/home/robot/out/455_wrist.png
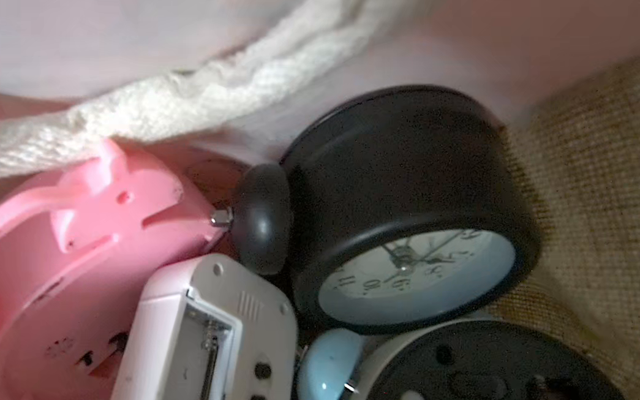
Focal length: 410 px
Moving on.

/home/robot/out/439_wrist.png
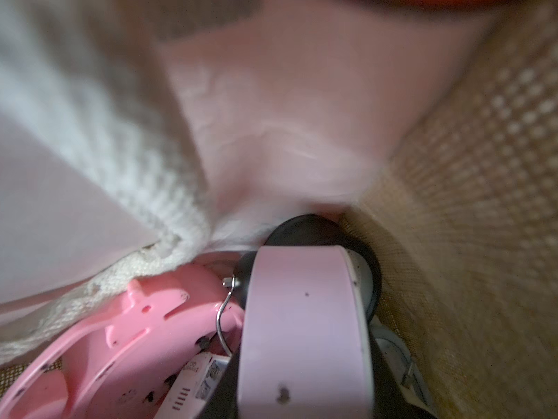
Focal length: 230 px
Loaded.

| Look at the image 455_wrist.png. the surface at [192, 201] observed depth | 0.122 m |
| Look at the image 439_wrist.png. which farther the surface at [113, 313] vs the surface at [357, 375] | the surface at [113, 313] |
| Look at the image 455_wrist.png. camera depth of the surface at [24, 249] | 0.097 m |
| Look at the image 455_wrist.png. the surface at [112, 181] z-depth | 0.095 m |
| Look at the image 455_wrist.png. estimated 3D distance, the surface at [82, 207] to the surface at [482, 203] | 0.111 m |
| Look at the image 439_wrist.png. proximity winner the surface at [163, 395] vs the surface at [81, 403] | the surface at [81, 403] |
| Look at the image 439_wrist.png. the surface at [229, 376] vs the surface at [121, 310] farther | the surface at [121, 310] |
